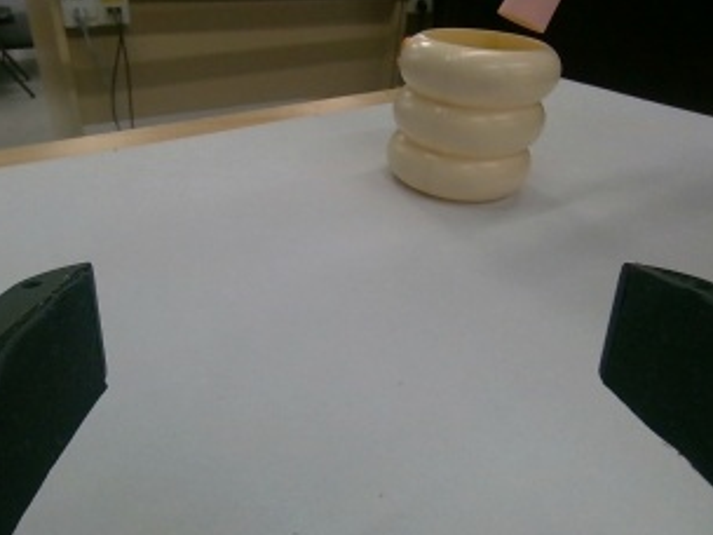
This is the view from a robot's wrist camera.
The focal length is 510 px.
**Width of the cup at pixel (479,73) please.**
Just about 9.7 centimeters.

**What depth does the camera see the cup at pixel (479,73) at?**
It's 30.5 centimeters away.

